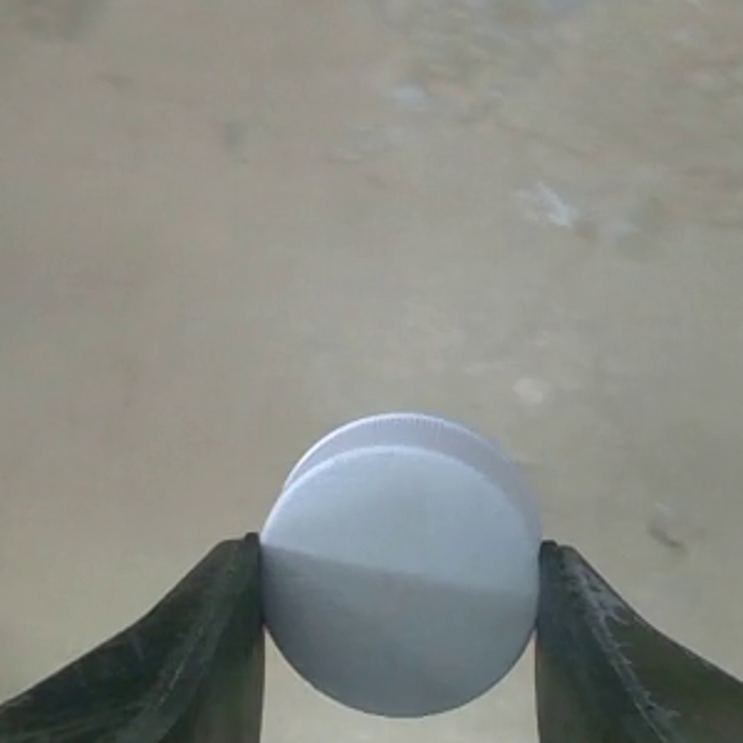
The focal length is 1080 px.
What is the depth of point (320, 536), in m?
0.144
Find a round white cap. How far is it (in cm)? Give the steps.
Pixel: (399, 538)
Endpoints: (401, 414), (401, 716)
Size in the image = 716 - 414 = 302 px
Real size ≈ 4.1 cm
Distance from the camera = focal length × real size / size in the image = 1080 × 4.1 / 302 = 14.7 cm
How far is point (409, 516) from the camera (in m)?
0.142
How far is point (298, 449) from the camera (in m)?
0.405
